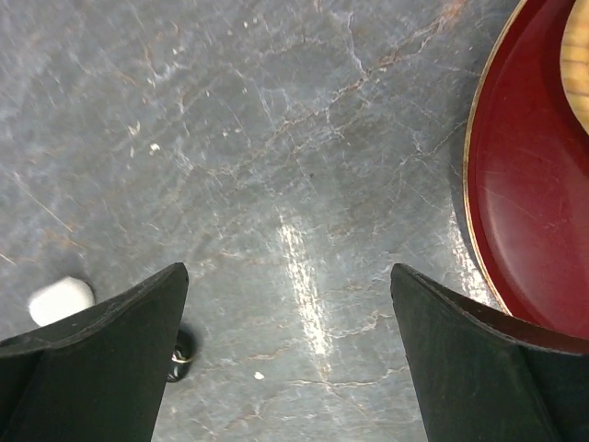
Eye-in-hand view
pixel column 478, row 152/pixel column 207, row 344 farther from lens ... Pixel column 207, row 344.
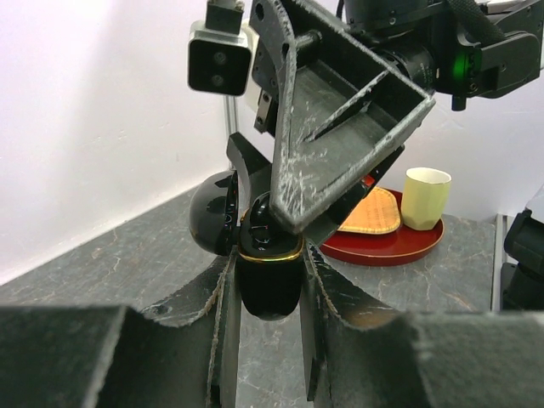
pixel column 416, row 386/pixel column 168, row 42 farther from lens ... Pixel column 168, row 42.
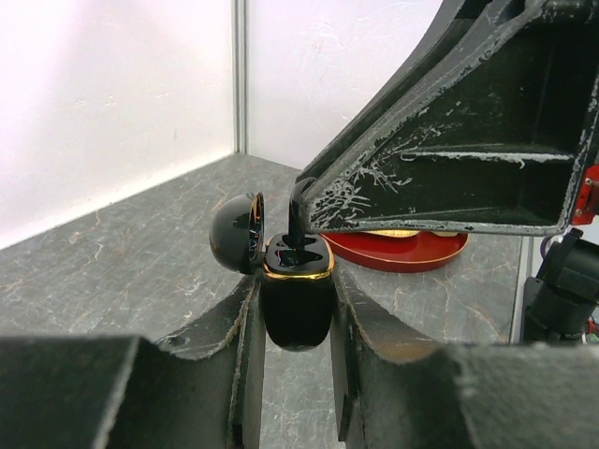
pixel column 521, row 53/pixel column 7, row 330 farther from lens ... Pixel column 7, row 330.
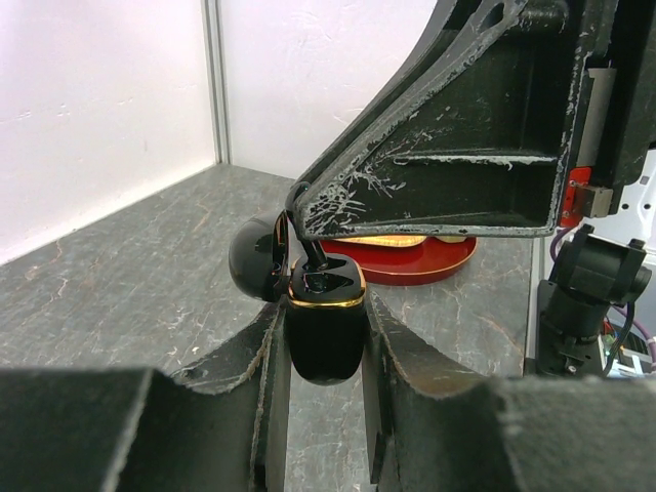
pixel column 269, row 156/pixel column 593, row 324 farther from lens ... Pixel column 269, row 156.
